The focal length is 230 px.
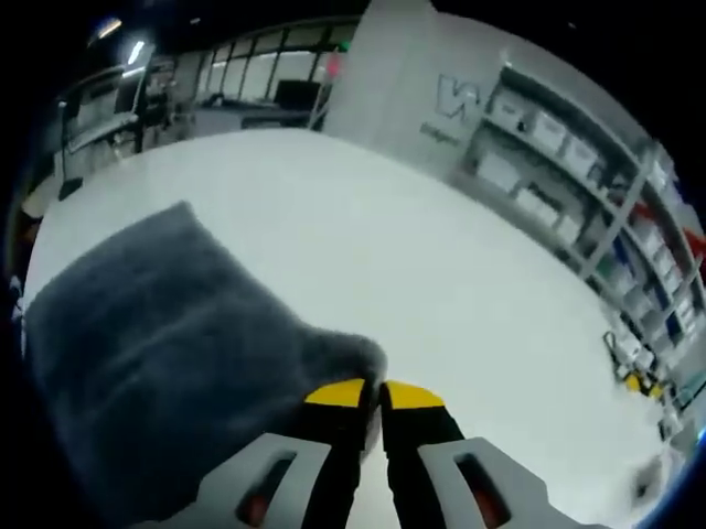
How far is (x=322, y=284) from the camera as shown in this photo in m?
0.25

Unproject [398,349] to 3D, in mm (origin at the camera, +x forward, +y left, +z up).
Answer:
(211, -31, -74)

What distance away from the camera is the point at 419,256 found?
0.35 metres

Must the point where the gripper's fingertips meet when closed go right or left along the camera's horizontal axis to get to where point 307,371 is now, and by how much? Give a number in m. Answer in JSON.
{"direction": "left", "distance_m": 0.056}

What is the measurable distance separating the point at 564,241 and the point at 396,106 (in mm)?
2228

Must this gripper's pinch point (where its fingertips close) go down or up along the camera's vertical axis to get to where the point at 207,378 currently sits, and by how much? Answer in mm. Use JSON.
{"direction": "down", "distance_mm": 25}

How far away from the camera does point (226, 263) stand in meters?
0.22

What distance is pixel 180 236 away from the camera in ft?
0.72

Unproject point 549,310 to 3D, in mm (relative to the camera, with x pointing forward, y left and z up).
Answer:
(369, -379, -80)

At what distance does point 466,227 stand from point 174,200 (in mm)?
616

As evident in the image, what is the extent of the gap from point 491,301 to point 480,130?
237.1cm

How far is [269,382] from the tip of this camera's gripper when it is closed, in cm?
9.0

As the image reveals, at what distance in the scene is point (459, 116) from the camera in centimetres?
189.4

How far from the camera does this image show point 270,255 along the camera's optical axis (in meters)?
0.25

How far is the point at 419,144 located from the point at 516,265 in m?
2.25

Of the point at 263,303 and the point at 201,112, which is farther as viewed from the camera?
the point at 201,112

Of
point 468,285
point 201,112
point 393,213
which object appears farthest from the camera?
point 201,112

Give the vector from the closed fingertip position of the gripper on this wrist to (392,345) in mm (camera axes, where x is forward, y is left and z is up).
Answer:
(84, -13, -15)

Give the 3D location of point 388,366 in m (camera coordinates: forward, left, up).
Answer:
(0.193, -0.020, -0.084)

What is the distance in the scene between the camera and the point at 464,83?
1.66m

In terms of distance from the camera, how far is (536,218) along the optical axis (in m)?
1.74

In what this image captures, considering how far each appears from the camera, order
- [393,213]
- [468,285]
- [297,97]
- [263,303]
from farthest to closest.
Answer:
1. [297,97]
2. [393,213]
3. [468,285]
4. [263,303]

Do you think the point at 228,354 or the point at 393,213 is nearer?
the point at 228,354

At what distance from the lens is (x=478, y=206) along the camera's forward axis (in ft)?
2.51

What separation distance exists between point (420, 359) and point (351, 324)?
0.07 metres

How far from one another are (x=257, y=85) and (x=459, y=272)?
15.607 feet

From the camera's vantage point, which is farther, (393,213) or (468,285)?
(393,213)
